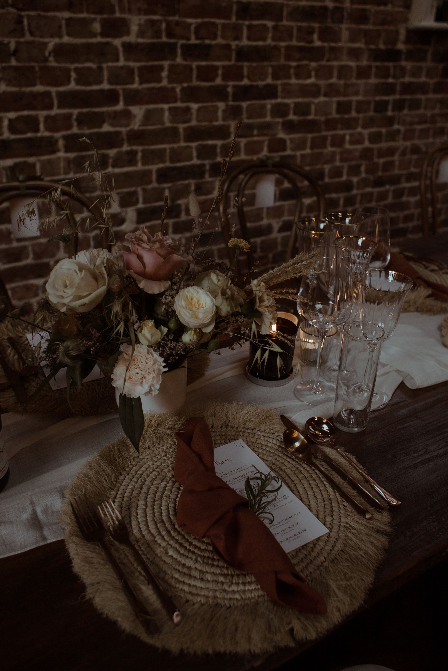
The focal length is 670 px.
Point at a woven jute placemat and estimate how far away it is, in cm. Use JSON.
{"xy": [193, 558], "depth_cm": 77.1}
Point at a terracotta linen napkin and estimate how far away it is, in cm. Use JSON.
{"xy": [233, 523], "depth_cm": 77.3}
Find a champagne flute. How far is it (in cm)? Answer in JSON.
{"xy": [325, 310], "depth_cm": 106.1}
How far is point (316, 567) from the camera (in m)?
0.765
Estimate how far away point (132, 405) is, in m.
0.884
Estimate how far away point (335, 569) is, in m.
0.761
